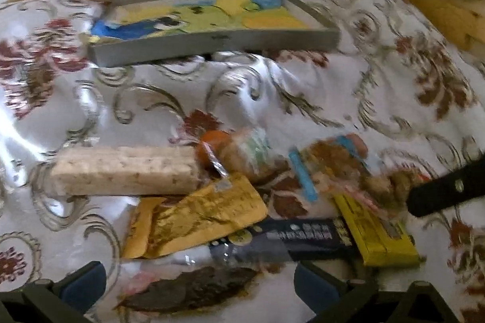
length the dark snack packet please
86 millimetres

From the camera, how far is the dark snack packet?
176 millimetres

